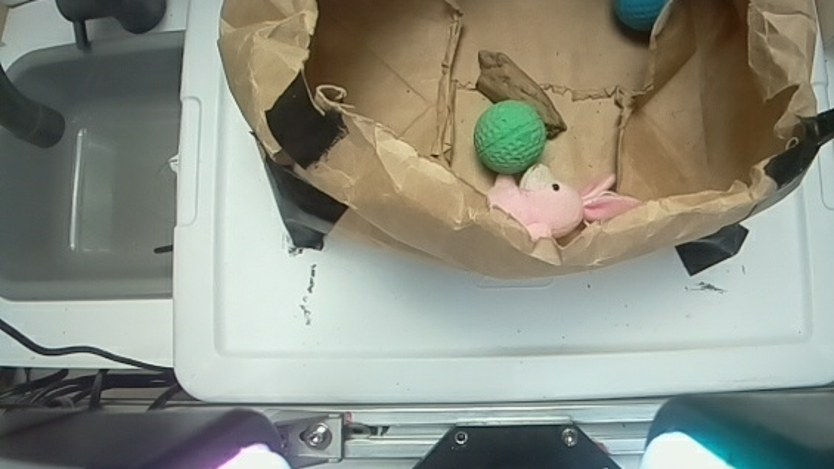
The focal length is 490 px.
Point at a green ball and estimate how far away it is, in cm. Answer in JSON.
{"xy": [509, 139], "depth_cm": 25.2}
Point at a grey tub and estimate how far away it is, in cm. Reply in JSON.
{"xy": [90, 176], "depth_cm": 36.8}
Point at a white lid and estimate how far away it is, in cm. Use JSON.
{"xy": [518, 329], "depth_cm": 27.8}
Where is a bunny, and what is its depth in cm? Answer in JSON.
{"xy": [549, 204], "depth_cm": 25.4}
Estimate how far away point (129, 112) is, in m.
0.365
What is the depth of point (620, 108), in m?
0.289
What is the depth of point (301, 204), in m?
0.236
